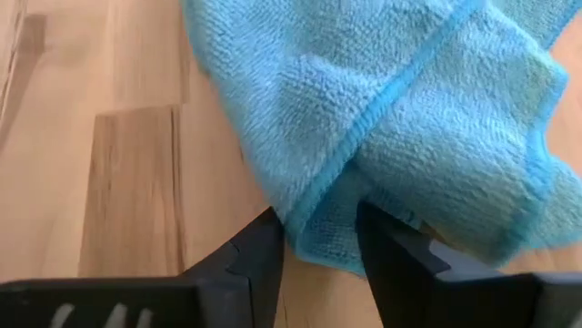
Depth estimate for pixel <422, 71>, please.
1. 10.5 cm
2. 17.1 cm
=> 1
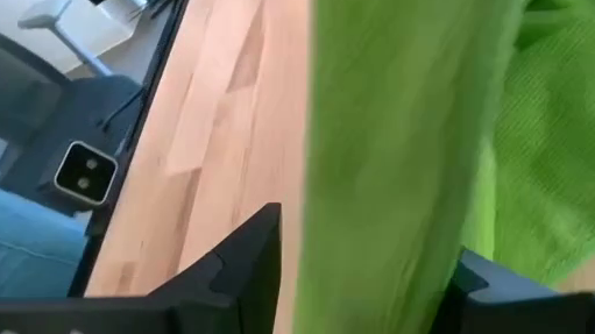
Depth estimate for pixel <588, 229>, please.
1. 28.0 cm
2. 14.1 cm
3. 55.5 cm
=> 2
